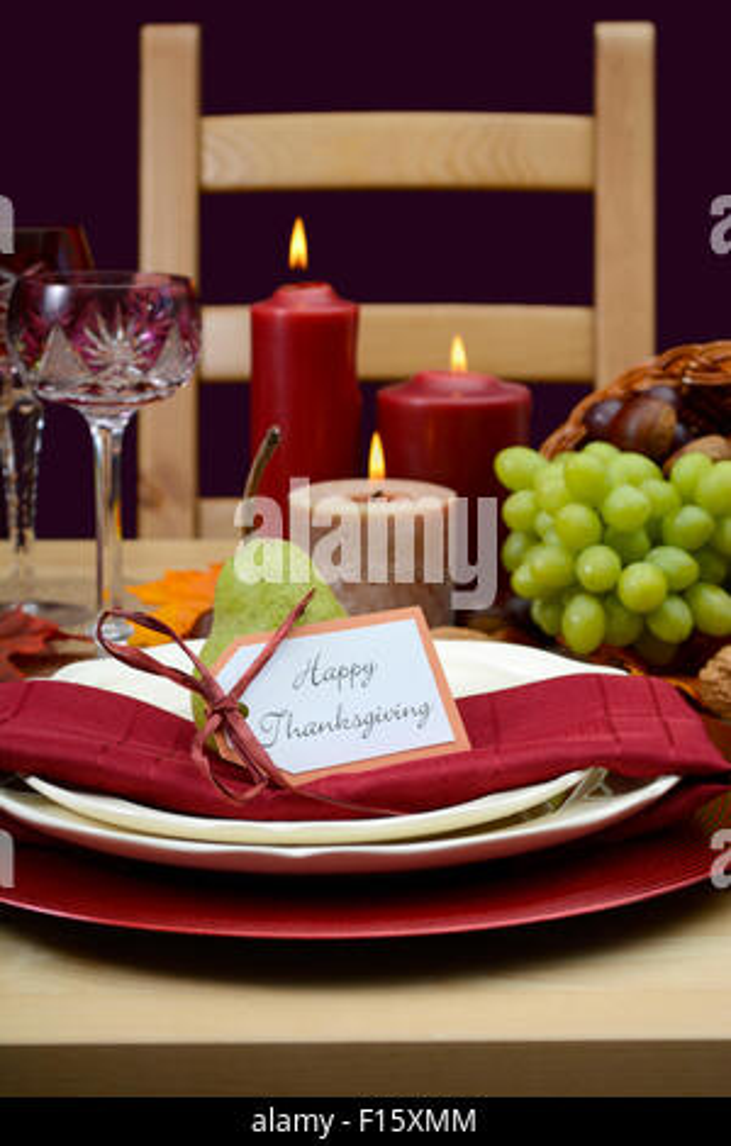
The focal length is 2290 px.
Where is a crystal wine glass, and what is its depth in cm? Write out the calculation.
Position in the image: (105, 369)
Edges: (101, 271), (115, 637)
Apparent size = sqrt((115 - 101)^2 + (637 - 271)^2) = 366 px
Real size: about 18.3 cm
Depth = focal length * real size / apparent size = 2290 * 18.3 / 366 = 114.5 cm
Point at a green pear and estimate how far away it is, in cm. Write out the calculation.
Position in the image: (264, 596)
Edges: (193, 696), (305, 554)
Apparent size = sqrt((305 - 193)^2 + (696 - 554)^2) = 181 px
Real size: about 7.3 cm
Depth = focal length * real size / apparent size = 2290 * 7.3 / 181 = 92.4 cm
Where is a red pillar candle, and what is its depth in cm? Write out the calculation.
Position in the image: (305, 381)
Edges: (286, 510), (298, 220)
Apparent size = sqrt((298 - 286)^2 + (510 - 220)^2) = 290 px
Real size: about 16.4 cm
Depth = focal length * real size / apparent size = 2290 * 16.4 / 290 = 129.5 cm
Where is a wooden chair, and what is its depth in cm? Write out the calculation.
Position in the image: (398, 164)
Edges: (144, 266), (651, 179)
Apparent size = sqrt((651 - 144)^2 + (266 - 179)^2) = 514 px
Real size: about 36.4 cm
Depth = focal length * real size / apparent size = 2290 * 36.4 / 514 = 162.2 cm
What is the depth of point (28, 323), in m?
1.139
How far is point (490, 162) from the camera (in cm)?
161.9
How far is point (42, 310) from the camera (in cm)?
113.3
